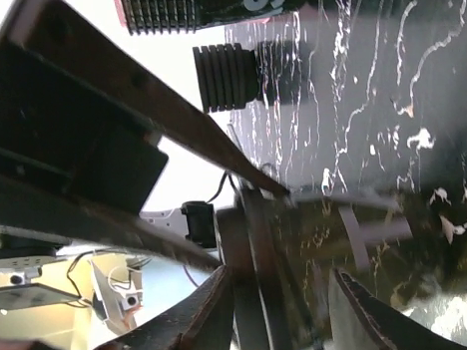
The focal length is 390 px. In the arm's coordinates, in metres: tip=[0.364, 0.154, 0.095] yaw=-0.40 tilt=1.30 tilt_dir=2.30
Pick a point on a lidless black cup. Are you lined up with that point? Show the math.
Lidless black cup: pixel (157, 5)
Spot straight below the gripper: (281, 272)
Error right in the image ≈ -0.185 m
Error up in the image ≈ 0.101 m
Image right, in the arm's axes = (cos(yaw), sin(yaw)) = (cos(-0.40), sin(-0.40)) = (0.921, -0.389)
Image up, in the arm's axes = (-sin(yaw), cos(yaw)) = (0.389, 0.921)
Move = error right · image right + error up · image up = -0.185 · (0.921, -0.389) + 0.101 · (0.389, 0.921) = (-0.131, 0.165) m
New position = tip + move = (0.364, 0.154) + (-0.131, 0.165) = (0.233, 0.319) m
Distance to move = √((-0.131)² + 0.165²) = 0.211 m
Lined up (within 0.02 m)? 0.211 ≥ 0.02, so no
